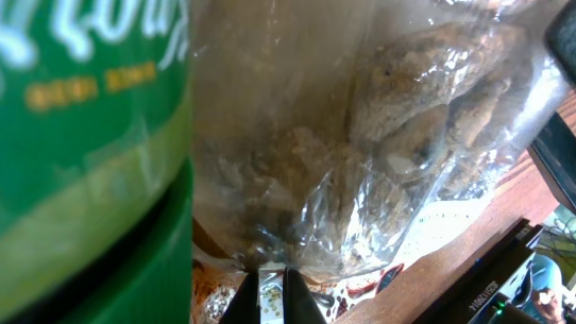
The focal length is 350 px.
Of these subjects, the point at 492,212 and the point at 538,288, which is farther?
the point at 538,288

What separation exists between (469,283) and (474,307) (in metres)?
0.024

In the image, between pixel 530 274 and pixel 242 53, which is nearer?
pixel 242 53

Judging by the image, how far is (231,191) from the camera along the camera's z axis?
96 mm

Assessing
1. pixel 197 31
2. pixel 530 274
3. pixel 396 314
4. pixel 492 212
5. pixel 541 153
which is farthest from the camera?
pixel 530 274

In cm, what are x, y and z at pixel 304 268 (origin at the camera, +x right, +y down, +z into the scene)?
(0.5, 3.2, 10.4)

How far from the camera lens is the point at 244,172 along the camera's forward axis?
0.097 metres

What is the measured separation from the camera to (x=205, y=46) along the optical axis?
8.3 centimetres

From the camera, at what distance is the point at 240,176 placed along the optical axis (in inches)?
3.81

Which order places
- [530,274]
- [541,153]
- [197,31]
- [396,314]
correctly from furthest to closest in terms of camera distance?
1. [530,274]
2. [396,314]
3. [541,153]
4. [197,31]

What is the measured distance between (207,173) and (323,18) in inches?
2.11

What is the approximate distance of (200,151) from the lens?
9.3 centimetres

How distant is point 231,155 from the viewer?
9.6cm

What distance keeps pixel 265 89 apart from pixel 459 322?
272 millimetres

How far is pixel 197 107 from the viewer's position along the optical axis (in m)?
0.089

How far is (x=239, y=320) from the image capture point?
6.4 centimetres

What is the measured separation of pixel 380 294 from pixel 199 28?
0.191 m

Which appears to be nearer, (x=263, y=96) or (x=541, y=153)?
(x=263, y=96)

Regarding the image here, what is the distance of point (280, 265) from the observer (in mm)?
101

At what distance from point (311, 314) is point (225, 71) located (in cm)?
6.0

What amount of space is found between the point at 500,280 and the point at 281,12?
0.320m

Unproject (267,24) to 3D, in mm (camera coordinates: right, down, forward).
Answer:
(-5, -35, 88)

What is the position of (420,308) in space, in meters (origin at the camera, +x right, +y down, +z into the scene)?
(0.105, 0.116, 0.275)
